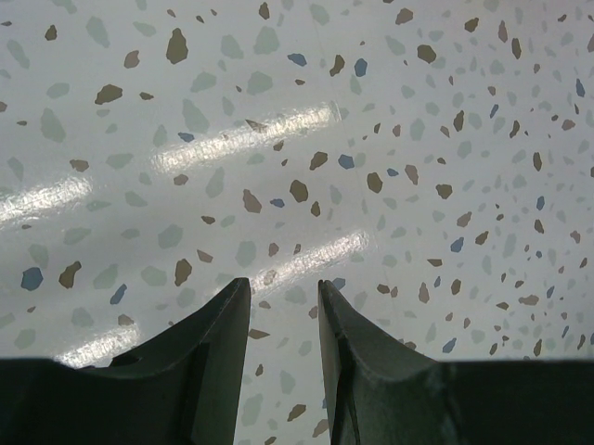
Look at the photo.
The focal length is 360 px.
Is the point at column 440, row 92 further away from the camera than the point at column 272, row 235? Format: JSON

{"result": true}

For my depth test, please say which of the point at column 222, row 278 and the point at column 438, row 156 is the farther object. Format: JSON

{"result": "point at column 438, row 156"}

I'm trying to figure out how much farther back the point at column 357, row 19 is than the point at column 2, row 300. Any idea (cm)? Format: JSON

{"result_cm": 7.0}

How far is it from the point at column 272, row 235 over to the point at column 222, row 278 (cm)? Format: JSON

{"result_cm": 5.1}

What depth does the camera see the point at column 249, row 39 at (cm)? Format: JSON

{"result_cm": 27.4}

